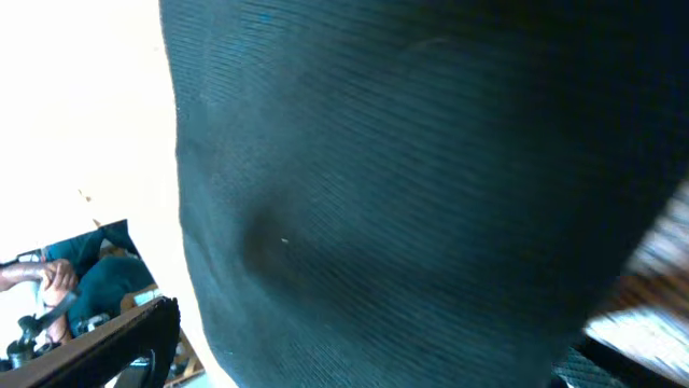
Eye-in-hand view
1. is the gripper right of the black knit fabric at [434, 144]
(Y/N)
N
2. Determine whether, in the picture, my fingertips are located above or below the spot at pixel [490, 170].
below
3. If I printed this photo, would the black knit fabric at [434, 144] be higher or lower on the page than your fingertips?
higher
